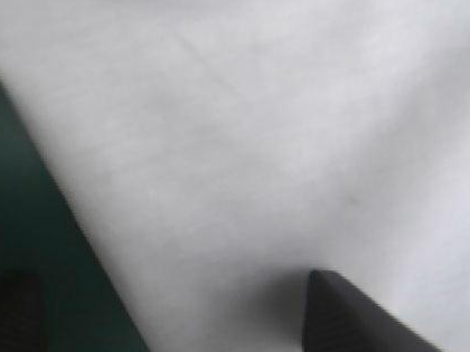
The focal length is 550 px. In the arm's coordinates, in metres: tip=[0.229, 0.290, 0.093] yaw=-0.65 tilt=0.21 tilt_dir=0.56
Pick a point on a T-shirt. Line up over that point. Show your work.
T-shirt: at (255, 93)
Spot straight below the gripper: (169, 307)
Error right in the image ≈ 0.017 m
Error up in the image ≈ 0.048 m
Image right, in the arm's axes = (cos(yaw), sin(yaw)) = (cos(-0.65), sin(-0.65)) = (0.796, -0.605)
Image up, in the arm's axes = (-sin(yaw), cos(yaw)) = (0.605, 0.796)
Move = error right * image right + error up * image up = 0.017 * (0.796, -0.605) + 0.048 * (0.605, 0.796) = (0.043, 0.028) m
New position = tip + move = (0.229, 0.290) + (0.043, 0.028) = (0.272, 0.318) m
Distance to move = sqrt(0.043^2 + 0.028^2) = 0.051 m
Lined up already (within 0.02 m)? 0.051 >= 0.02, so no
